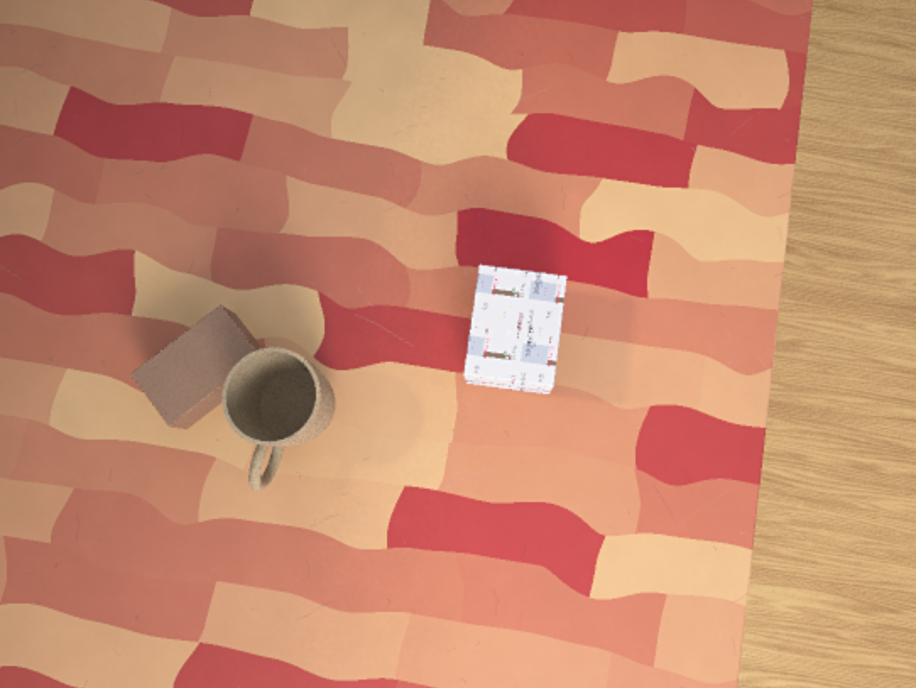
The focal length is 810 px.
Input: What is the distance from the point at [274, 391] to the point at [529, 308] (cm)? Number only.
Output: 25.6
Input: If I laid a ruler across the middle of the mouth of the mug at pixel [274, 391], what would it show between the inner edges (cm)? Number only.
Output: 7.6
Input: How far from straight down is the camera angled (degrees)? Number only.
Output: 10
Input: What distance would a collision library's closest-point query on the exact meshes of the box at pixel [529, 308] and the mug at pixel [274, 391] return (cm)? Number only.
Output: 12.1
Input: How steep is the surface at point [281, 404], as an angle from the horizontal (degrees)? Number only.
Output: 0
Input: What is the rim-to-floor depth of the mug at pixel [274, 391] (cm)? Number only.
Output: 8.4
